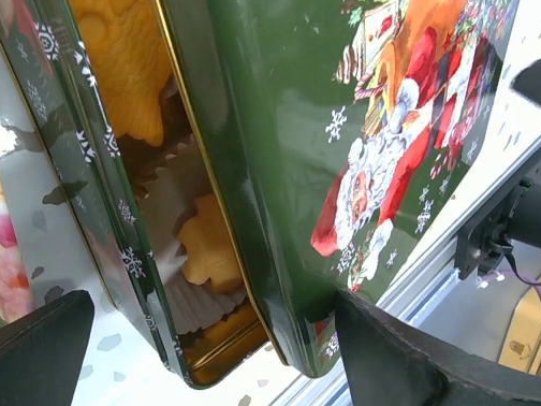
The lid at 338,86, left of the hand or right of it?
That's right.
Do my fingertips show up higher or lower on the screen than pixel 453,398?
The fingertips are higher in the picture.
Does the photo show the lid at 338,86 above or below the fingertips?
In the photo, the lid at 338,86 is above the fingertips.
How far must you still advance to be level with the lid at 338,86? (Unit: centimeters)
About 1 cm.
